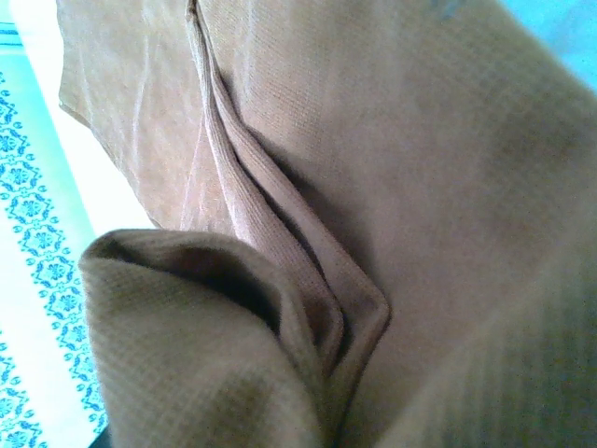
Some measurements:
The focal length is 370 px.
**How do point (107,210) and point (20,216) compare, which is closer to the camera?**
point (107,210)

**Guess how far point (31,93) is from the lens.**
65.3 centimeters

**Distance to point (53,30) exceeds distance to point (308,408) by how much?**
40.0 centimeters

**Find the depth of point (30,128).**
66.1 centimeters

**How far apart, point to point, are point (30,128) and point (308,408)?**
80.2 centimeters

